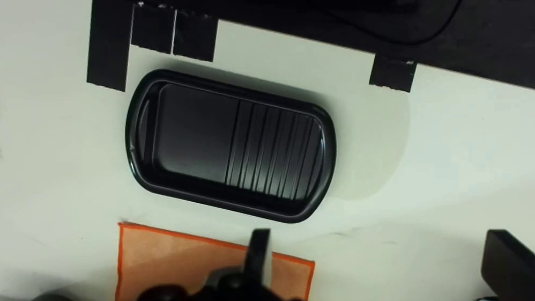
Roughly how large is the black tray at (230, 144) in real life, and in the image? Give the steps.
Real size ~ 25.5 cm
Edge pixels: (127, 123), (332, 170)
Apparent size = sqrt((332 - 127)**2 + (170 - 123)**2) = 210 px
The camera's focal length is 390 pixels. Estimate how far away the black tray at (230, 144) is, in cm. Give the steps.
Distance = focal length * real size / apparent size = 390 * 25.5 / 210 = 47.4 cm
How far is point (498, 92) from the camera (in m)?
0.461
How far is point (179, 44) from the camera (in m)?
0.472
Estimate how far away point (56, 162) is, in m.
0.530
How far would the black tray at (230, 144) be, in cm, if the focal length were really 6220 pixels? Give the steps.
Distance = focal length * real size / apparent size = 6220 * 25.5 / 210 = 755.3 cm
